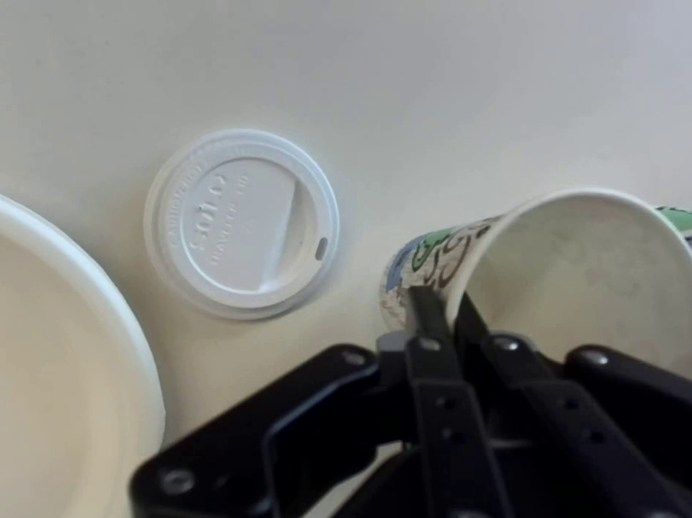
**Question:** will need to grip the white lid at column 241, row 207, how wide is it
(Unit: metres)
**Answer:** 0.089 m.

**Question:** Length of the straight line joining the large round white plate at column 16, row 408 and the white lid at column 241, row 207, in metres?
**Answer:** 0.132 m.

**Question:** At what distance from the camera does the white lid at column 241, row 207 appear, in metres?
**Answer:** 0.242 m.

